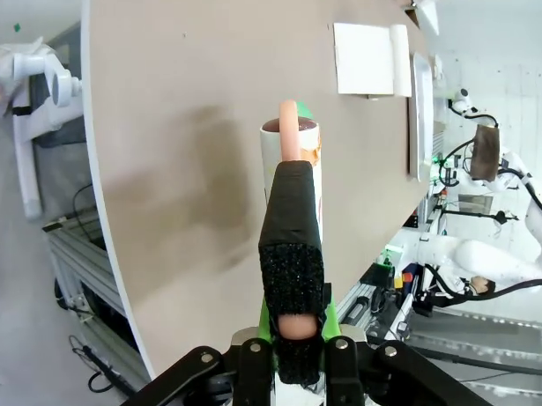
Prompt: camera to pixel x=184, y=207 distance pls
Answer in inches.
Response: about 9.3 in

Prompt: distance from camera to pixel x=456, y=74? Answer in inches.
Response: about 122.2 in

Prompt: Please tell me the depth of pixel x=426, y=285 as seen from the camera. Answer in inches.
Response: about 83.9 in

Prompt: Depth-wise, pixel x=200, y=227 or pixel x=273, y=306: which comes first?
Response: pixel x=273, y=306

